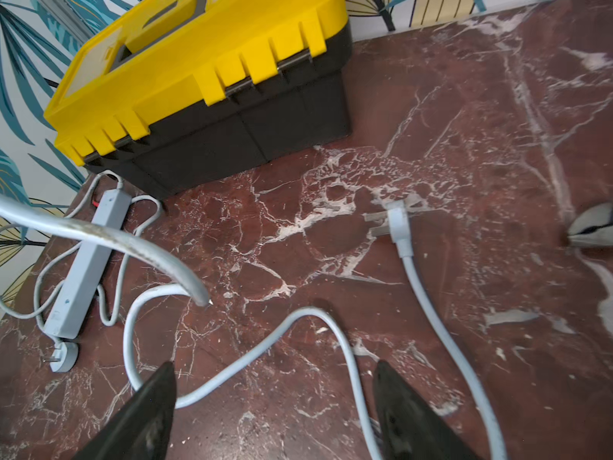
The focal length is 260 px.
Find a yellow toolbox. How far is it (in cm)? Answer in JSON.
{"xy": [200, 90], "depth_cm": 25.1}
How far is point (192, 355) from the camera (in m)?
0.298
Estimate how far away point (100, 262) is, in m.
0.415
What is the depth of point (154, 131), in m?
0.289
